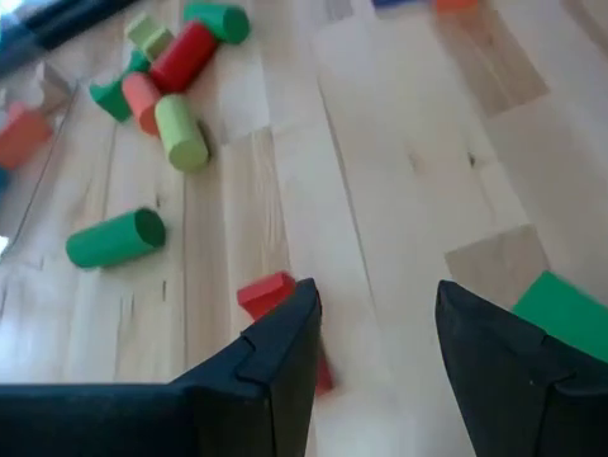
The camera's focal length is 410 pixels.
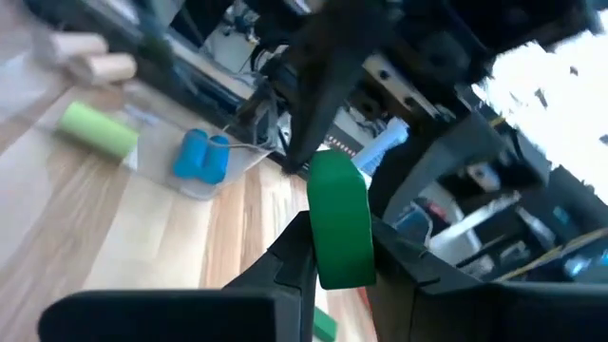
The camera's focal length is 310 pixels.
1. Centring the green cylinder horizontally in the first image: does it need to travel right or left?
right
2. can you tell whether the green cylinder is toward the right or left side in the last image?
left
